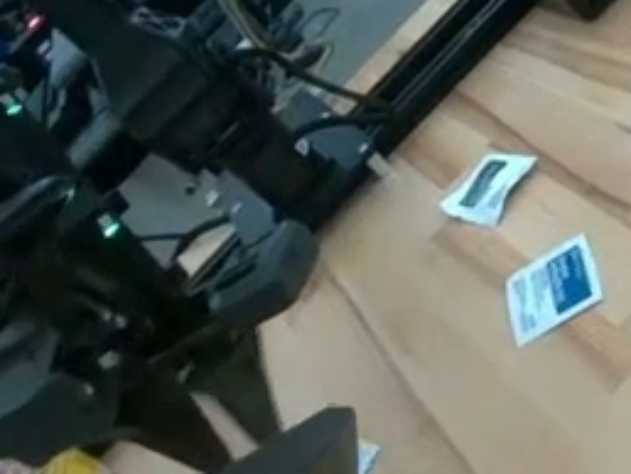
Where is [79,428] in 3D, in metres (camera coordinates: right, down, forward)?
(-0.084, 0.070, 0.308)

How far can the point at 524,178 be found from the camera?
46.7cm

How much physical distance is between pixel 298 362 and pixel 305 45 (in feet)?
11.068

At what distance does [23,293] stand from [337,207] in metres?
0.322

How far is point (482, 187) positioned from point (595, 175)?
86 millimetres

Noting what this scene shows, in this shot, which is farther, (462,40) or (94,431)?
(462,40)

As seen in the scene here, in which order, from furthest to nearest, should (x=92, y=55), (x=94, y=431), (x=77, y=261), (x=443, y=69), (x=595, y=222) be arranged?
(x=443, y=69) > (x=92, y=55) > (x=595, y=222) > (x=77, y=261) > (x=94, y=431)

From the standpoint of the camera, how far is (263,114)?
594 millimetres

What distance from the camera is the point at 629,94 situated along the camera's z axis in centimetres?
44.3

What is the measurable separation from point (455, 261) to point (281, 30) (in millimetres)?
3645

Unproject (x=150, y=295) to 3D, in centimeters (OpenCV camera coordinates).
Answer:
(-6.7, 2.6, 35.7)

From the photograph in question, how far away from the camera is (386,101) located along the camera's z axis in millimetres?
632

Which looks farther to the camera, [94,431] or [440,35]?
[440,35]

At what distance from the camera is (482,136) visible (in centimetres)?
53.5

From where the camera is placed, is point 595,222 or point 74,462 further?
point 74,462

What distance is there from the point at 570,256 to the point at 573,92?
0.473 ft

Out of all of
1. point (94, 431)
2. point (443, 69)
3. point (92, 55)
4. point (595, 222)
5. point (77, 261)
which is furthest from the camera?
point (443, 69)

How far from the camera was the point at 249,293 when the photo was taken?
1.064ft

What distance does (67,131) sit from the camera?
1.157m

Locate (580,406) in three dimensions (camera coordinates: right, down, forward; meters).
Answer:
(0.114, 0.073, 0.325)

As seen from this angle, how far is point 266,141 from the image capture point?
0.596m

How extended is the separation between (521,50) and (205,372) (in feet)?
1.169

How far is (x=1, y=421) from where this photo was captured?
301 millimetres
